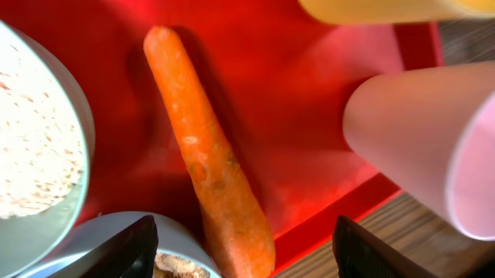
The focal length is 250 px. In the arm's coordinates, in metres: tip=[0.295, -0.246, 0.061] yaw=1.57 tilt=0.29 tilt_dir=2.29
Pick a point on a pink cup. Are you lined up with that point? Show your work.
Pink cup: at (417, 139)
Where the gripper would land: (232, 191)
Gap right in the image ≈ 0.069 m
Gap up in the image ≈ 0.032 m
Image right, in the arm's axes = (cos(yaw), sin(yaw)) = (cos(1.57), sin(1.57)) = (0.001, 1.000)
Image up, in the arm's axes = (-sin(yaw), cos(yaw)) = (-1.000, 0.001)
Move = gap right * image right + gap up * image up = 0.069 * (0.001, 1.000) + 0.032 * (-1.000, 0.001) = (-0.032, 0.069) m
New position = tip + move = (0.295, -0.246) + (-0.032, 0.069) = (0.263, -0.177) m
Length of the move = sqrt((-0.032)^2 + 0.069^2) = 0.076 m
Lined up (within 0.02 m)? 0.076 >= 0.02, so no
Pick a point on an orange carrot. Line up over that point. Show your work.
Orange carrot: at (205, 154)
Where the gripper would land: (232, 191)
Gap right in the image ≈ -0.012 m
Gap up in the image ≈ 0.018 m
Image right, in the arm's axes = (cos(yaw), sin(yaw)) = (cos(1.57), sin(1.57)) = (0.001, 1.000)
Image up, in the arm's axes = (-sin(yaw), cos(yaw)) = (-1.000, 0.001)
Move = gap right * image right + gap up * image up = -0.012 * (0.001, 1.000) + 0.018 * (-1.000, 0.001) = (-0.018, -0.012) m
New position = tip + move = (0.295, -0.246) + (-0.018, -0.012) = (0.277, -0.258) m
Length of the move = sqrt((-0.018)^2 + (-0.012)^2) = 0.022 m
Lined up already (within 0.02 m)? 0.022 >= 0.02, so no
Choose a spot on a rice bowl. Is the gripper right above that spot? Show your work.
Rice bowl: at (31, 147)
Where the gripper would land: (232, 191)
Gap right in the image ≈ -0.096 m
Gap up in the image ≈ 0.020 m
Image right, in the arm's axes = (cos(yaw), sin(yaw)) = (cos(1.57), sin(1.57)) = (0.001, 1.000)
Image up, in the arm's axes = (-sin(yaw), cos(yaw)) = (-1.000, 0.001)
Move = gap right * image right + gap up * image up = -0.096 * (0.001, 1.000) + 0.020 * (-1.000, 0.001) = (-0.020, -0.096) m
New position = tip + move = (0.295, -0.246) + (-0.020, -0.096) = (0.275, -0.342) m
Length of the move = sqrt((-0.020)^2 + (-0.096)^2) = 0.098 m
Lined up (within 0.02 m)? 0.098 >= 0.02, so no
